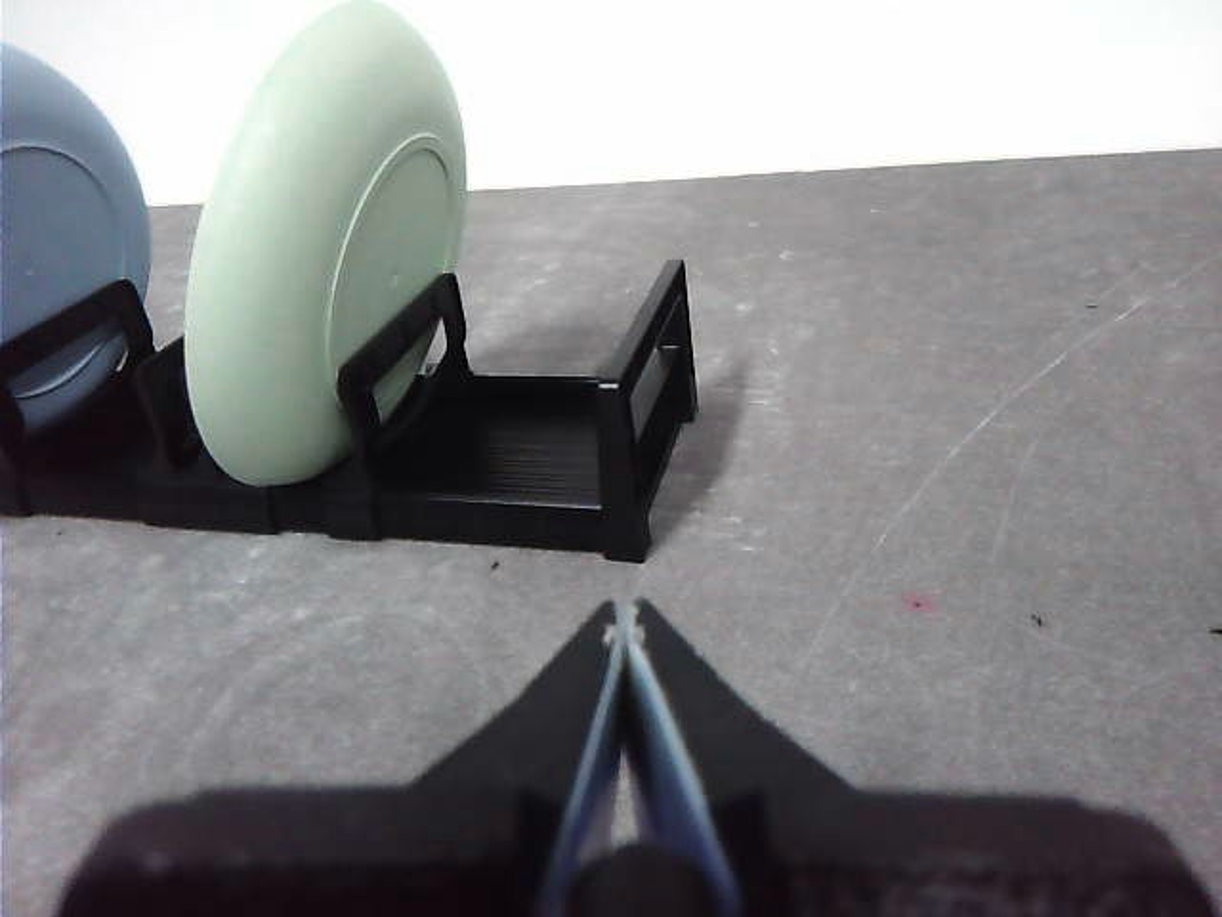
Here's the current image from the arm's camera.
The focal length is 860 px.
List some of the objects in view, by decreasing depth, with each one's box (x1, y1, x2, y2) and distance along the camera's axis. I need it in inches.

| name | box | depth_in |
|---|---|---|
| blue plate | [0, 44, 151, 430] | 16.5 |
| black dish rack | [0, 262, 697, 562] | 15.3 |
| light green plate | [185, 0, 466, 485] | 11.5 |

